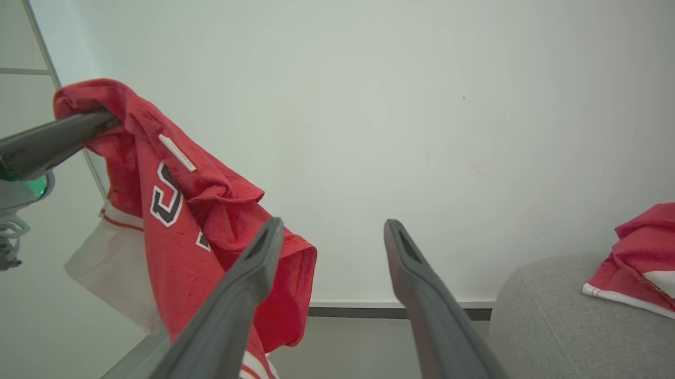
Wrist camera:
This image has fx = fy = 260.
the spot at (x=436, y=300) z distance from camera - 7 cm
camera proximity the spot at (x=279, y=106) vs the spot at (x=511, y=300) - the spot at (x=511, y=300)
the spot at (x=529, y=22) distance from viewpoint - 46 cm
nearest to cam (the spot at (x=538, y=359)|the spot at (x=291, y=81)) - the spot at (x=538, y=359)
